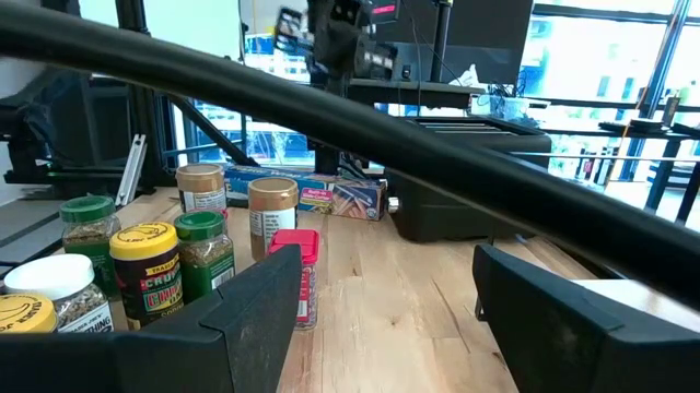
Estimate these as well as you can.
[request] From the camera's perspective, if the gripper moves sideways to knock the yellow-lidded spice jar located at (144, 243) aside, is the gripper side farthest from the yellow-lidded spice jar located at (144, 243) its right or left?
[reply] Right.
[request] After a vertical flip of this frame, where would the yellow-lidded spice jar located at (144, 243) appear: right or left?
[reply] Left.
